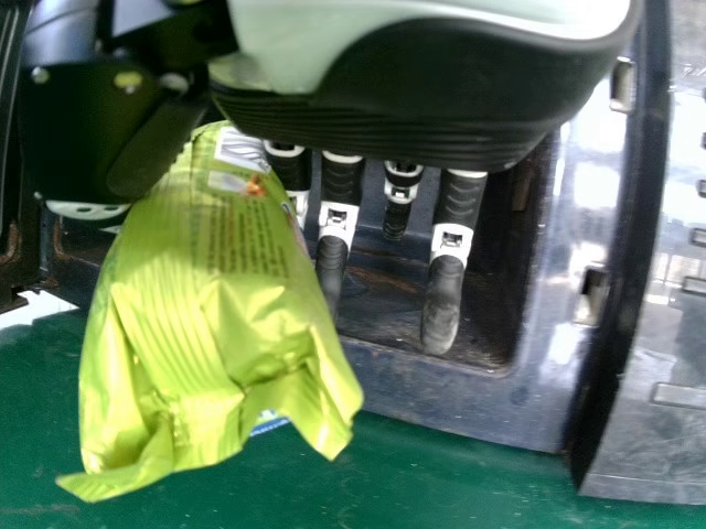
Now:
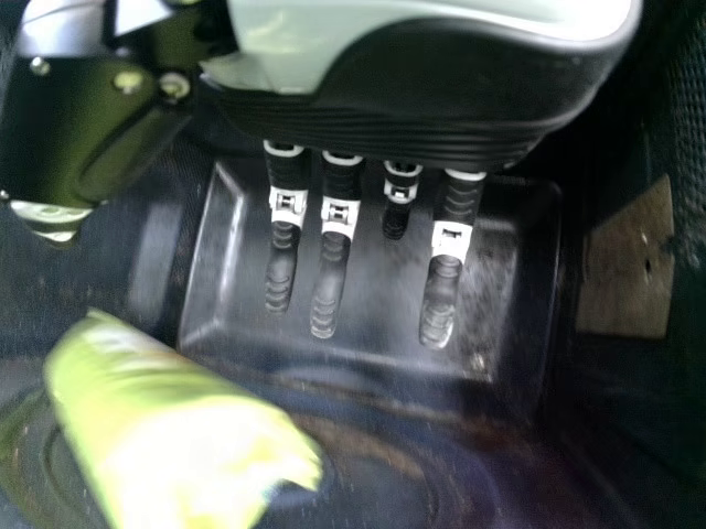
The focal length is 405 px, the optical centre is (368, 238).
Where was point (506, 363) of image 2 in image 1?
[478, 232]
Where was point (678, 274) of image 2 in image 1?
[530, 179]
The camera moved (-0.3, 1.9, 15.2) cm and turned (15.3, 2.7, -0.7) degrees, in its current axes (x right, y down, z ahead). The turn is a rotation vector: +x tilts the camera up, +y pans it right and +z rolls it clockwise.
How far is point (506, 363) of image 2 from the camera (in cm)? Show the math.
Same point in image 1: (478, 232)
Lens distortion: too large to triangulate
Depth ≈ 29.5 cm
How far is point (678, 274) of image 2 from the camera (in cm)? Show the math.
Same point in image 1: (530, 179)
Lens distortion: too large to triangulate
Depth ≈ 10.2 cm
